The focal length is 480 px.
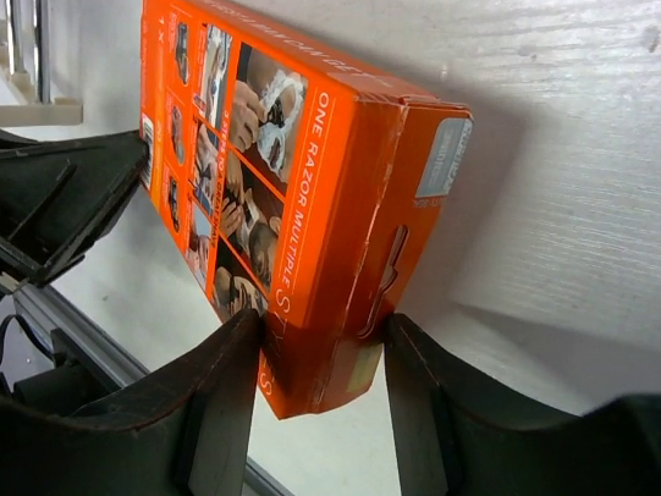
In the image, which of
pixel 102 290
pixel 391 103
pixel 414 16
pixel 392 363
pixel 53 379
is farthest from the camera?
pixel 53 379

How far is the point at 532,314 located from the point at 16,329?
761 millimetres

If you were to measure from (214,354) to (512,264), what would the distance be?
0.295 ft

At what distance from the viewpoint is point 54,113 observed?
35.0 cm

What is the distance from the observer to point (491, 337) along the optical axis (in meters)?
0.152

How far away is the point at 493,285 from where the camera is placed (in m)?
0.148

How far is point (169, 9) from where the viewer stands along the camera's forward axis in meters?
0.191

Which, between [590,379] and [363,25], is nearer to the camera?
[590,379]

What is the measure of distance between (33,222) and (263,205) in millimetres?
168

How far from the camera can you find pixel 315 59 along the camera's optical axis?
0.123 meters

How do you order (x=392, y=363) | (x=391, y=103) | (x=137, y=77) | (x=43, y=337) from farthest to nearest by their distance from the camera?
(x=43, y=337), (x=137, y=77), (x=392, y=363), (x=391, y=103)

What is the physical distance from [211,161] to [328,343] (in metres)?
0.078

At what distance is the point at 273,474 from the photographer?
0.878 feet

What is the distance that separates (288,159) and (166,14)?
11.8 centimetres

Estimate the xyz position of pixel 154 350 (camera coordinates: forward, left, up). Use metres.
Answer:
(0.356, 0.132, -0.076)

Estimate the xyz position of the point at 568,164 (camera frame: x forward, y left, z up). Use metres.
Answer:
(0.126, -0.062, 0.022)

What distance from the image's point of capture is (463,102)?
0.468ft

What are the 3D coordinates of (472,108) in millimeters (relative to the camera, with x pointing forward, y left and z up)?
(141, -41, 41)

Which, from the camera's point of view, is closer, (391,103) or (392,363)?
(391,103)

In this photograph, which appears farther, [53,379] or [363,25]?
[53,379]

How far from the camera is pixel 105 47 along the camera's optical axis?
0.310 m

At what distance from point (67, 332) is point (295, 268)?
1.543ft

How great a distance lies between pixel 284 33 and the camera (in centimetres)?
15.0
